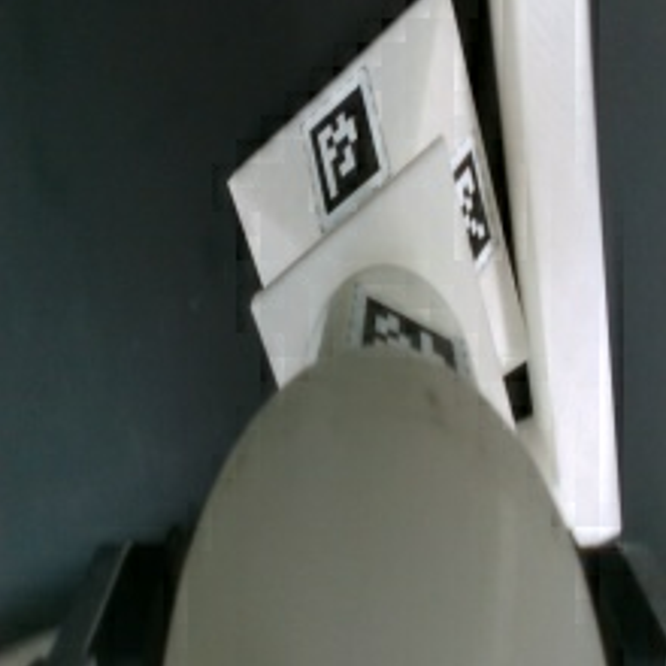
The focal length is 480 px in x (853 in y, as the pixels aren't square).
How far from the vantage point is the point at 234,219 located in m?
0.19

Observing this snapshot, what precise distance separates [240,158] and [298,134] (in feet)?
0.08

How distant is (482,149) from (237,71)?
0.294 ft

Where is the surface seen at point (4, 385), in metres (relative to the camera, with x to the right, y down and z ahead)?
(-0.142, 0.013, 0.209)

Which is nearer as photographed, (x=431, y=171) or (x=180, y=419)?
(x=431, y=171)

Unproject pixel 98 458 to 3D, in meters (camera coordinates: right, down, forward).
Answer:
(-0.104, 0.031, 0.215)

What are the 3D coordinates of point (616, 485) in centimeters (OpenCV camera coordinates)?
(10.2, 3.1, 17.1)

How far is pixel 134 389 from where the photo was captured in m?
0.21

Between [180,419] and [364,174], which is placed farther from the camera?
[180,419]

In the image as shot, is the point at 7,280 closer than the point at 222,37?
No

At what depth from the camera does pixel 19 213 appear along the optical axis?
0.630ft

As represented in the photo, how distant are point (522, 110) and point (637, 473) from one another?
0.385 feet

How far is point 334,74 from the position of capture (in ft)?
0.57

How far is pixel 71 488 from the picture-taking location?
0.717 ft

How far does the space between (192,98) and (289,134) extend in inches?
1.51

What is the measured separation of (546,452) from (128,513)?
178 mm

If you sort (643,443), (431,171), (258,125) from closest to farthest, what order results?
(431,171), (258,125), (643,443)

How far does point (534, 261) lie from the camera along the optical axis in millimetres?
157

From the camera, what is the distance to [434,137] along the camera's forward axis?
0.535 feet

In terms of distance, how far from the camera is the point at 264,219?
17.8cm

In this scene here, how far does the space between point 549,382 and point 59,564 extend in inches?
8.65

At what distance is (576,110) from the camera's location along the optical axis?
0.14 metres

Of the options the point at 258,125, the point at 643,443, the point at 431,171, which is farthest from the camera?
the point at 643,443
